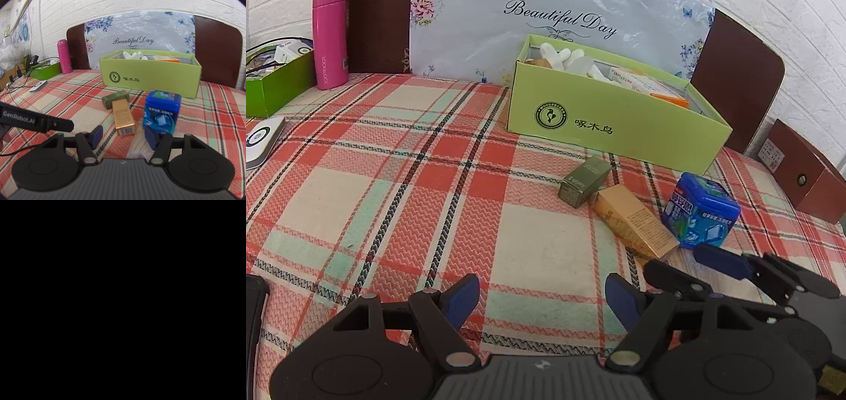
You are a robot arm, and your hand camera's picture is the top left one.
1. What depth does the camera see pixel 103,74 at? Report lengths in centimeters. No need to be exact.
Around 34 centimeters.
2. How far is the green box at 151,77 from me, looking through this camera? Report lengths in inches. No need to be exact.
Around 11 inches.
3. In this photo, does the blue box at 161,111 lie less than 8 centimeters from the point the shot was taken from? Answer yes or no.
No.
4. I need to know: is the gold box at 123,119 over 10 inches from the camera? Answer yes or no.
No.
